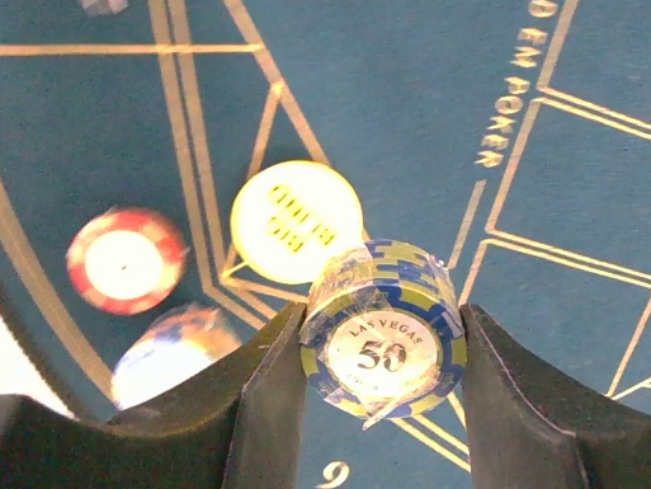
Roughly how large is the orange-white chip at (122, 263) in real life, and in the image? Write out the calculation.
Actual size ≈ 4.4 cm
Edges: (86, 300), (166, 220)
Size in pixels = √((166 − 86)² + (300 − 220)²) = 113 px
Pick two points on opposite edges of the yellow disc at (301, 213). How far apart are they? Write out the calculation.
Actual size ≈ 5.4 cm
Edges: (243, 259), (345, 180)
Size in pixels = √((345 − 243)² + (259 − 180)²) = 129 px
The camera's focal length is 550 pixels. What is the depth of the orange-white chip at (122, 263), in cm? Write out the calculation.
Distance from the camera = focal length × actual size ÷ size in pixels = 550 × 4.4 ÷ 113 = 21.4 cm
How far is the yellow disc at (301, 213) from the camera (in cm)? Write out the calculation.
Distance from the camera = focal length × actual size ÷ size in pixels = 550 × 5.4 ÷ 129 = 23.0 cm
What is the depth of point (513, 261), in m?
0.243
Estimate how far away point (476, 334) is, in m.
0.116
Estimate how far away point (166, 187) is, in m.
0.219
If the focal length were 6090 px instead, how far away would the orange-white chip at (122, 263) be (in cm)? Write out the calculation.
Distance from the camera = focal length × actual size ÷ size in pixels = 6090 × 4.4 ÷ 113 = 237.1 cm
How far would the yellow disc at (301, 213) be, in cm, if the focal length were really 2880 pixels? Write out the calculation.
Distance from the camera = focal length × actual size ÷ size in pixels = 2880 × 5.4 ÷ 129 = 120.6 cm
